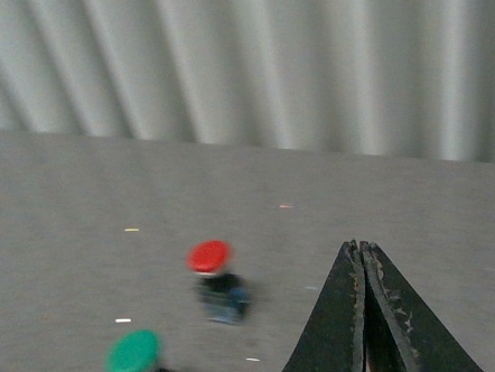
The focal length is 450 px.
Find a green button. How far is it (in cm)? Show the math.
Position in the image: (133, 354)
Endpoints: (105, 364), (159, 346)
Span in pixels = √((159 − 105)² + (364 − 346)²) = 57 px
Real span ≈ 4.0 cm
Depth = focal length × real span ÷ span in pixels = 450 × 4.0 ÷ 57 = 31.6 cm
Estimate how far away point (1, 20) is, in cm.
75.0
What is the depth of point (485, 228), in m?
0.49
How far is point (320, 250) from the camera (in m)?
0.50
